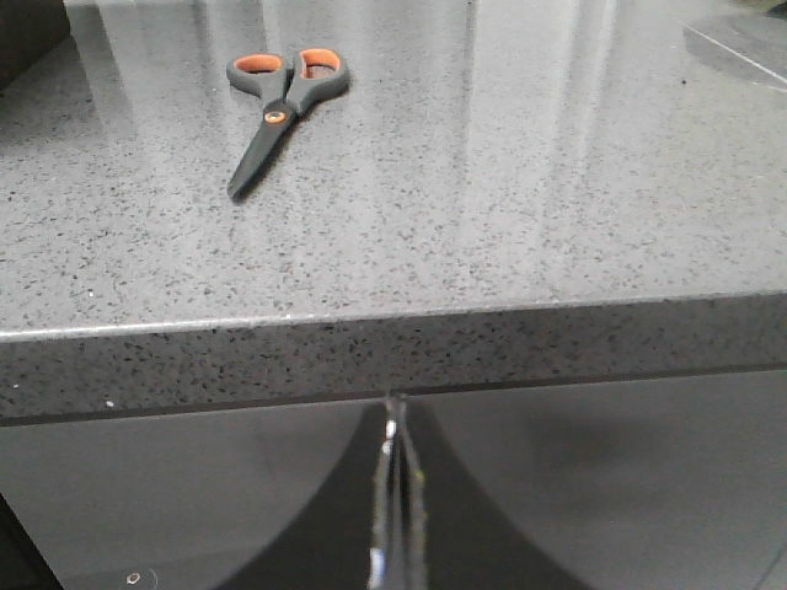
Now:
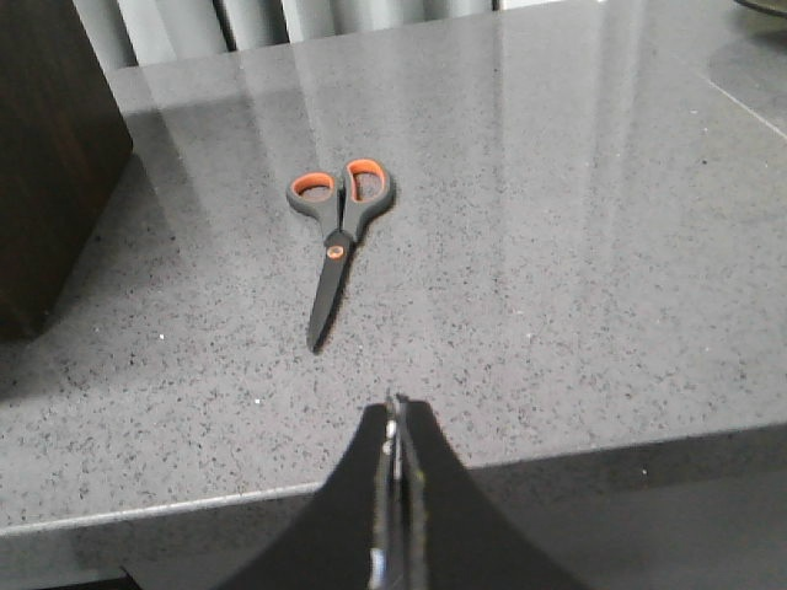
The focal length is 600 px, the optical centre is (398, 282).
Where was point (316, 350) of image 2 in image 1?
[237, 202]
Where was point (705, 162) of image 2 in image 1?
[684, 82]
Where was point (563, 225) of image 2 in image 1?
[533, 119]
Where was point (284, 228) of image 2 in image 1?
[220, 101]
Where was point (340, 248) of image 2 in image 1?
[280, 114]
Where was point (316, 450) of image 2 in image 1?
[222, 288]
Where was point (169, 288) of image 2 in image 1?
[72, 140]
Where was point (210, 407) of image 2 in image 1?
[97, 243]
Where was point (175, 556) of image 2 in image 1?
[27, 407]
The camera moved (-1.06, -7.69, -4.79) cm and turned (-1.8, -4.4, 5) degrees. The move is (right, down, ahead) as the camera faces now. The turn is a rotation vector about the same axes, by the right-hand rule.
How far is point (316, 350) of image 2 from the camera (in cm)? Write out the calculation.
Match in image 1: (237, 202)
Lens distortion: small
Corrected for the turn = (237, 202) rotated by (1.8, 4.4, -5) degrees = (278, 197)
Parallax in y = 197 − 350 = -153 px
Pixels from centre = 197 − 282 = -85 px
Depth = (focal length × move down − pixels from centre × move ahead) / parallax = (600 × (-7.69) − (-85) × (-4.79)) / (-153) = (-4614 − 407.15) / (-153) = -5021.15 / (-153) = 32.8 cm
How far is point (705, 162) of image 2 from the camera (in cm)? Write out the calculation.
Match in image 1: (684, 82)
Lens distortion: small
Corrected for the turn = (684, 82) rotated by (1.8, 4.4, -5) degrees = (726, 25)
Parallax in y = 25 − 162 = -137 px
Pixels from centre = 25 − 282 = -257 px
Depth = (focal length × move down − pixels from centre × move ahead) / parallax = (600 × (-7.69) − (-257) × (-4.79)) / (-137) = (-4614 − 1231.03) / (-137) = -5845.03 / (-137) = 42.7 cm
